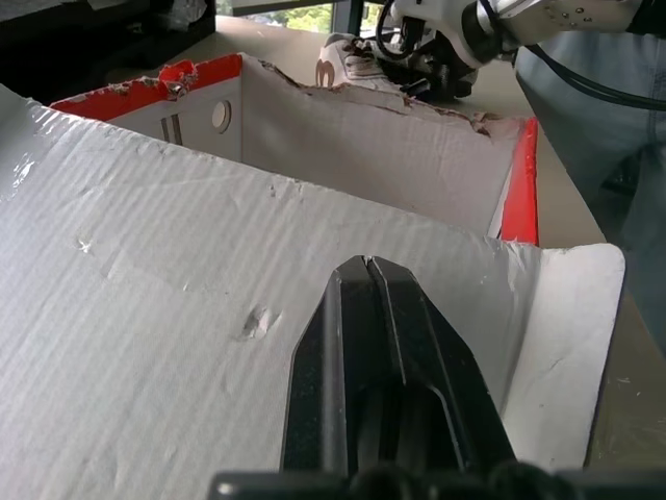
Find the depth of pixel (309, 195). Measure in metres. around 0.13 m
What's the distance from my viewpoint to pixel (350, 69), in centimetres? around 40 cm
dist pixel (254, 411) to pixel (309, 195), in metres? around 0.06 m
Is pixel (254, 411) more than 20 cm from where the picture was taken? no
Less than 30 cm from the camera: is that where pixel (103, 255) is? yes
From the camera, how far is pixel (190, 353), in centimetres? around 10 cm
